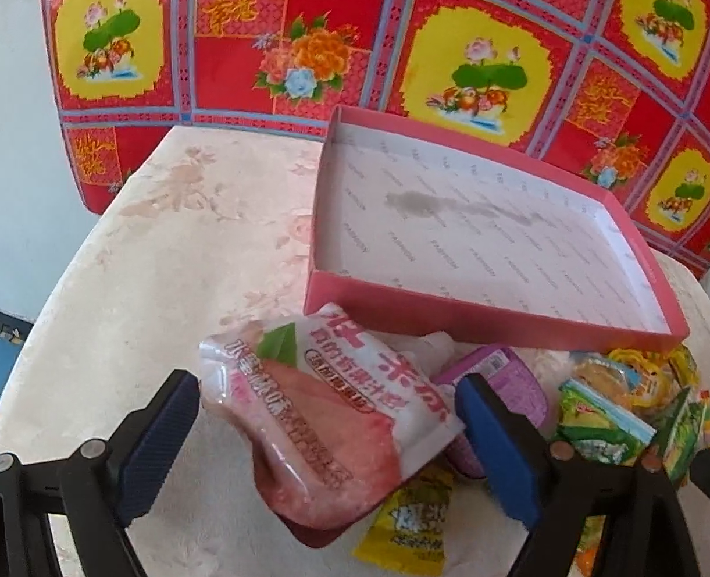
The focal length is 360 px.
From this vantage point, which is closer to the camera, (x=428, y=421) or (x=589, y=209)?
(x=428, y=421)

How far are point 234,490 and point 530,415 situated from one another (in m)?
0.12

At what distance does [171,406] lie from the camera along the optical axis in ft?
0.28

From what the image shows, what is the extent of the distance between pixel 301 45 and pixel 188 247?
0.534 feet

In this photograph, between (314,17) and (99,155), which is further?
(99,155)

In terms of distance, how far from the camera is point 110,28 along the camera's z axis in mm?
168

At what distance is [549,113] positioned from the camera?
23.6 cm

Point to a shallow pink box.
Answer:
[485, 314]

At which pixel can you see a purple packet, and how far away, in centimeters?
(506,375), 14.0 centimeters

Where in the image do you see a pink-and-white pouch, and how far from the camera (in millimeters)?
(334, 421), 89 millimeters

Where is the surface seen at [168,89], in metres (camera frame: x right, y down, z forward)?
(-0.145, -0.158, 0.221)

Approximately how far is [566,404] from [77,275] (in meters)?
0.23

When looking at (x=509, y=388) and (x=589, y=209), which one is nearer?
(x=509, y=388)

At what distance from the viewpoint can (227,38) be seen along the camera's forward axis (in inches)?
7.70

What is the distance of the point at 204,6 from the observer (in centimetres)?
17.3

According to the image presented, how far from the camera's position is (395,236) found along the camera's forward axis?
0.665 ft

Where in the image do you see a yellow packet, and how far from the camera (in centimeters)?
[416, 526], 9.3 centimeters

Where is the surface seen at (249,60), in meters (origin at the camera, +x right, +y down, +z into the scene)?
(-0.074, -0.166, 0.211)

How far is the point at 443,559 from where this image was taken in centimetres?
9.2

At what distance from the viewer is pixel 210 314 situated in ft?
0.48

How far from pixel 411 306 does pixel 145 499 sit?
0.12 m
